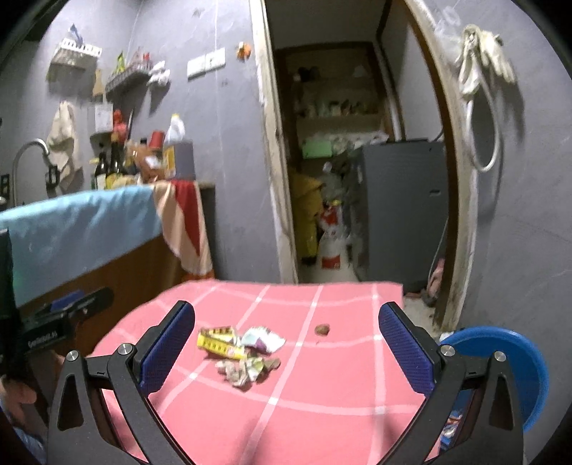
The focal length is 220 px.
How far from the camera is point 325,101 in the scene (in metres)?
1.711

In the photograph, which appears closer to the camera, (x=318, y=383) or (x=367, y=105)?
(x=318, y=383)

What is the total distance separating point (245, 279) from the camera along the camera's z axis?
830mm

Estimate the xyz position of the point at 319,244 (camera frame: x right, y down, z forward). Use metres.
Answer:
(0.281, 0.051, 1.705)

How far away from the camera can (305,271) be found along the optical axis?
5.573 ft

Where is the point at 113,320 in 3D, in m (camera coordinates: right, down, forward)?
(-0.333, 0.160, 0.310)

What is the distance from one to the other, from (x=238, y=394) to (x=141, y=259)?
0.365 m

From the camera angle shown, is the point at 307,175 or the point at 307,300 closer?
the point at 307,300

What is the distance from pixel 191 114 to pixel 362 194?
893mm

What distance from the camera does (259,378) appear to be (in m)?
0.214

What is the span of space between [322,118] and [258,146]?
1384mm

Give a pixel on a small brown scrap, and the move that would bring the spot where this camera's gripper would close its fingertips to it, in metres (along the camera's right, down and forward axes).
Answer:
(323, 329), offset (0.053, 0.090, 0.155)

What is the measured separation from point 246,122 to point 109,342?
2.402 ft

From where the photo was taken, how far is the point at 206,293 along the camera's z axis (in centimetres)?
41.9

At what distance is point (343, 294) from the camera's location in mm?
375

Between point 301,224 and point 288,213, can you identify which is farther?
point 301,224

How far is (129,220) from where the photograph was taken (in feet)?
1.219

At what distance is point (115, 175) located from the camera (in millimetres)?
585

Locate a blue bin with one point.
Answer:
(515,361)
